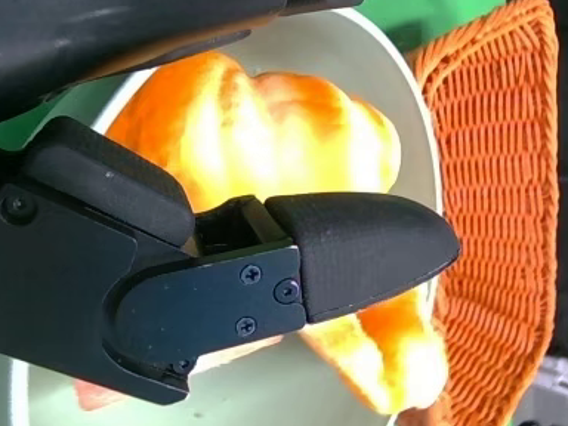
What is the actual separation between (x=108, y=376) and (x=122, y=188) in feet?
0.084

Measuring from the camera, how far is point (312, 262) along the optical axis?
0.087 m

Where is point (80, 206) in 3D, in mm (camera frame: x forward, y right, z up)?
(74, -26, 1)

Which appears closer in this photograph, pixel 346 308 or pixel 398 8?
pixel 346 308

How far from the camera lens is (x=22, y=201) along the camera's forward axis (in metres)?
0.071

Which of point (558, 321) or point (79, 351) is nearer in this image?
point (79, 351)

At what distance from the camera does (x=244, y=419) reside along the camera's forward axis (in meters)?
0.193

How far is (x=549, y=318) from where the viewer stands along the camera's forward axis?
0.461 m

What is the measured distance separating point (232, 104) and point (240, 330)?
0.055 metres

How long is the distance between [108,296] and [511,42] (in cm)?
36.5

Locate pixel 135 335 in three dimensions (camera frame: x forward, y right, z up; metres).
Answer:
(0.078, -0.020, -0.016)

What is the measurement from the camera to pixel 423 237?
0.323 feet

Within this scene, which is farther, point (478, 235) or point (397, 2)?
point (478, 235)

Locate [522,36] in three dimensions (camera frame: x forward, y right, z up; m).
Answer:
(0.367, 0.157, 0.116)

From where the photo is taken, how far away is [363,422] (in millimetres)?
192

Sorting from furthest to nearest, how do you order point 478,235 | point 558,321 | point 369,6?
1. point 558,321
2. point 478,235
3. point 369,6

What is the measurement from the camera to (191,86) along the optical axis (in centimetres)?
11.9

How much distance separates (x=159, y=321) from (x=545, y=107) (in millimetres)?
378

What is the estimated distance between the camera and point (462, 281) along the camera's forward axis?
18.94 inches

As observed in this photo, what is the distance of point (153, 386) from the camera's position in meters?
0.083

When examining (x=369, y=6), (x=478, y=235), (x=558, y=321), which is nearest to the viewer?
(x=369, y=6)
